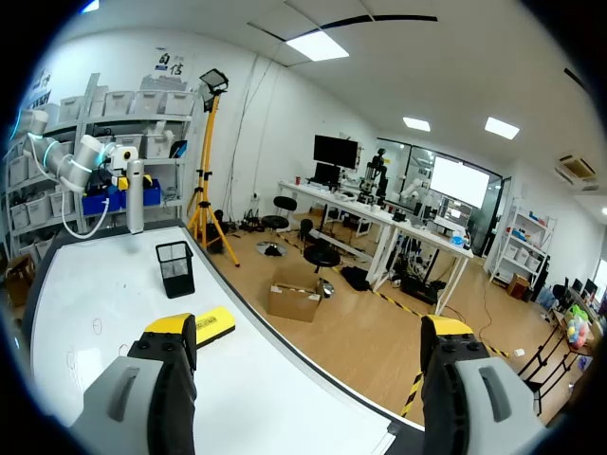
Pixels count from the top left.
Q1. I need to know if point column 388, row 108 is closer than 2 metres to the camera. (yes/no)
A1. no

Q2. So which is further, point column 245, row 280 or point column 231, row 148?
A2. point column 231, row 148

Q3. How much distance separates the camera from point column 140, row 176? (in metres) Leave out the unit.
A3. 0.34

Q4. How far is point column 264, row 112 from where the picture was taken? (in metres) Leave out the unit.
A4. 2.54

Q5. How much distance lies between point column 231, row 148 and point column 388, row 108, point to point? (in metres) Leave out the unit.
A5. 3.27

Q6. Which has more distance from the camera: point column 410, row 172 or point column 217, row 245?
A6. point column 410, row 172

